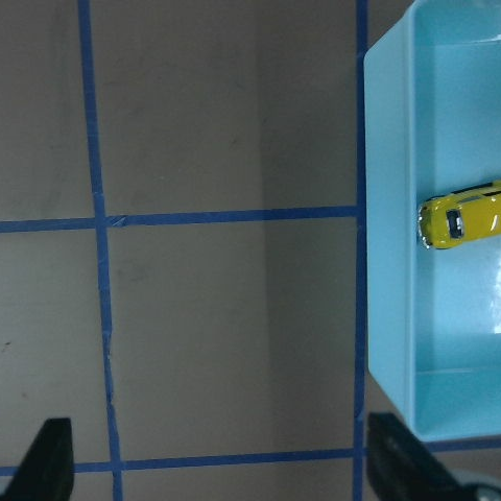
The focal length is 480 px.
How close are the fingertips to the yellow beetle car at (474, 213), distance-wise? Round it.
0.36 m
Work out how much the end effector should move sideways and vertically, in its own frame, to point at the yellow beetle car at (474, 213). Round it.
0.24 m to the right; 0.07 m up
